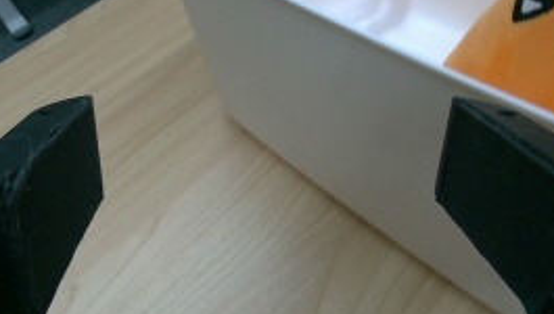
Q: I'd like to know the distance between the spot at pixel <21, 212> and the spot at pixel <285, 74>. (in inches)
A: 5.8 in.
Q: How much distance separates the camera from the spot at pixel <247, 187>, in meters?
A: 0.291 m.
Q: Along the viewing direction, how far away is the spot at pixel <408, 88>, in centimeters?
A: 14.6 cm.
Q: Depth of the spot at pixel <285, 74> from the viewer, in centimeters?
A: 20.2 cm.
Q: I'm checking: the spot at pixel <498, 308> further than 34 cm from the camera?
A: No.
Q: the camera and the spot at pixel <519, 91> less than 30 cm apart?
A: Yes.
